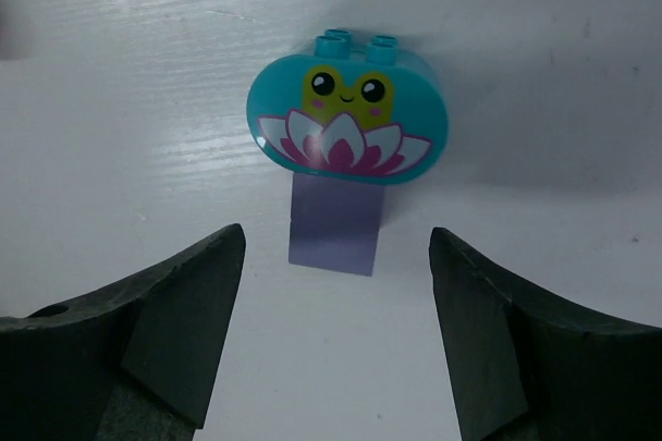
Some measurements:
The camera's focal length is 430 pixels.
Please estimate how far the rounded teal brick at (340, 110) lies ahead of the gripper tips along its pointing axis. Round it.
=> 0.02 m
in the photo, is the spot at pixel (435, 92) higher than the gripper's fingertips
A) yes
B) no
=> A)
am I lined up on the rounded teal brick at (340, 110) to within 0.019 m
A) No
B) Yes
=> A)
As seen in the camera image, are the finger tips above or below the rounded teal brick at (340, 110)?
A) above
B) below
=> B)
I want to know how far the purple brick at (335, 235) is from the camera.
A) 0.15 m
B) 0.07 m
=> A)
